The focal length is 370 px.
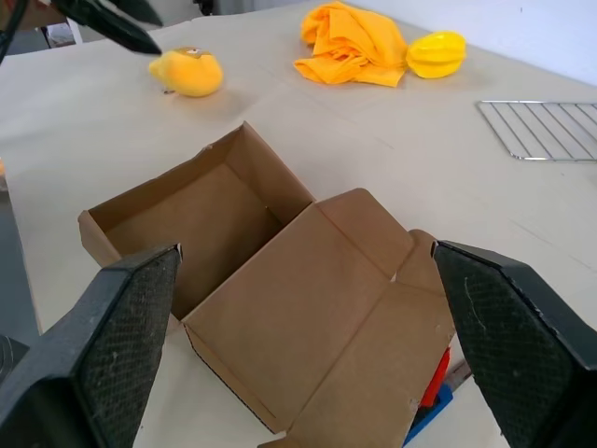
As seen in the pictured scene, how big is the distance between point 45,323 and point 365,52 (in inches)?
20.95

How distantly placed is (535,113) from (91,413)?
59.5cm

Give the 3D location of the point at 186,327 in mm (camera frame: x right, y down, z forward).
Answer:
(-57, 57, 199)

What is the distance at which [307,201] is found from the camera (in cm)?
28.8

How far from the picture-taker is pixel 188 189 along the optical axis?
0.303m

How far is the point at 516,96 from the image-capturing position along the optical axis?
1.728ft

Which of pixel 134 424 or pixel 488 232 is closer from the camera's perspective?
pixel 134 424

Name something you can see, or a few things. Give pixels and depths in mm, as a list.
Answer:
- blue cutter (431, 413): 217 mm

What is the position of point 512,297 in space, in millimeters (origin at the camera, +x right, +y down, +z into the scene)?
(41, 14, 68)

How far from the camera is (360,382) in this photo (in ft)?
0.702

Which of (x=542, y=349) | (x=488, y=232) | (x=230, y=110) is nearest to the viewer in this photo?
(x=542, y=349)

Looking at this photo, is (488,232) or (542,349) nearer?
(542,349)

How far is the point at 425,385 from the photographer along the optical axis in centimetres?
21.0

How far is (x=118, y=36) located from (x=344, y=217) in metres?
0.226

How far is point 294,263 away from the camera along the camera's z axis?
0.244 meters

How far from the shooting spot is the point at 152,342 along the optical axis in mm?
81

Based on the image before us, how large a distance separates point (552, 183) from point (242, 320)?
36.0 cm

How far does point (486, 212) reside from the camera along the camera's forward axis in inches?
13.86
